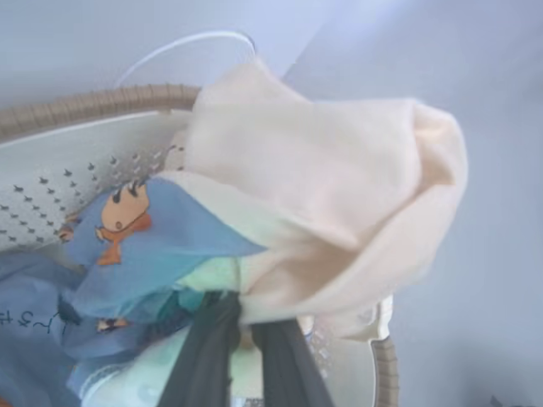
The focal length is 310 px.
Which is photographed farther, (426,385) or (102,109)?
(426,385)

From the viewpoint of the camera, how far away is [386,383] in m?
0.169

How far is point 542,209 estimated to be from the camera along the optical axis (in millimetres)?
534

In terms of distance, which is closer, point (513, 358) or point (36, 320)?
point (36, 320)

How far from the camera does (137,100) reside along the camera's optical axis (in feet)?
0.475

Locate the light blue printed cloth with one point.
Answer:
[153,241]

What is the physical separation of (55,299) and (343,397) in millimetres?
184

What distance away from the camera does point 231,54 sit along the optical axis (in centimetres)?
20.7

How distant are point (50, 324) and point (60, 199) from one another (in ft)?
0.252

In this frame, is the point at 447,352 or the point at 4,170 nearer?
the point at 4,170

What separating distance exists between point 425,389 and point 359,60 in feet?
1.366

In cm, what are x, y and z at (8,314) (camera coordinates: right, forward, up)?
(-15.4, 17.0, -6.5)

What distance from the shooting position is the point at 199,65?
0.197 metres

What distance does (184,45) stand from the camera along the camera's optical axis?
6.64 inches

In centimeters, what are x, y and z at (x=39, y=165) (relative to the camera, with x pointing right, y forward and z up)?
(-10.9, 13.8, 1.8)

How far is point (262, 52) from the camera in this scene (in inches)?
9.00

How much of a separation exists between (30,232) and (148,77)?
12.3 centimetres

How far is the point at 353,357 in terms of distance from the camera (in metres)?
0.184
